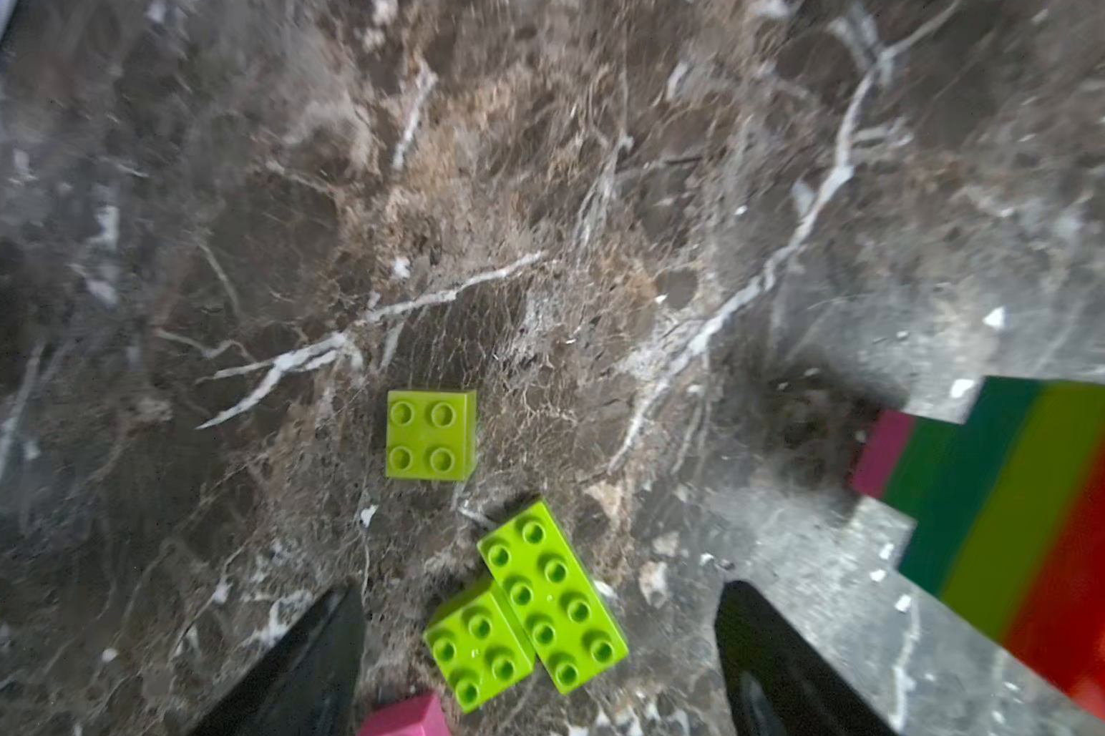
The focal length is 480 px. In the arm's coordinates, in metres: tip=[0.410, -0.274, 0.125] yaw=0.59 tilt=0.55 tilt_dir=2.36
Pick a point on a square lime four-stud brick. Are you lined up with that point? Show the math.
Square lime four-stud brick: pixel (477, 645)
Spot straight below the gripper: (564, 479)
Error right in the picture ≈ -0.033 m
Error up in the picture ≈ -0.054 m
Picture right, in the arm's axes = (cos(yaw), sin(yaw)) = (cos(0.59), sin(0.59)) = (0.831, 0.556)
Picture up, in the arm's axes = (-sin(yaw), cos(yaw)) = (-0.556, 0.831)
Move = error right × picture right + error up × picture up = -0.033 × (0.831, 0.556) + (-0.054) × (-0.556, 0.831) = (0.003, -0.063) m
Target = tip + move = (0.410, -0.274) + (0.003, -0.063) = (0.413, -0.337) m
Length of the move = √(0.003² + (-0.063)²) = 0.063 m
Lined up (within 0.02 m)? 0.063 ≥ 0.02, so no
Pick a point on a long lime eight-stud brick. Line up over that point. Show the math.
Long lime eight-stud brick: pixel (550, 593)
Spot straight below the gripper: (564, 479)
Error right in the picture ≈ -0.006 m
Error up in the picture ≈ -0.039 m
Picture right, in the arm's axes = (cos(yaw), sin(yaw)) = (cos(0.59), sin(0.59)) = (0.831, 0.556)
Picture up, in the arm's axes = (-sin(yaw), cos(yaw)) = (-0.556, 0.831)
Move = error right × picture right + error up × picture up = -0.006 × (0.831, 0.556) + (-0.039) × (-0.556, 0.831) = (0.017, -0.036) m
Target = tip + move = (0.410, -0.274) + (0.017, -0.036) = (0.427, -0.310) m
Length of the move = √(0.017² + (-0.036)²) = 0.040 m
Lined up already (within 0.02 m)? 0.040 ≥ 0.02, so no
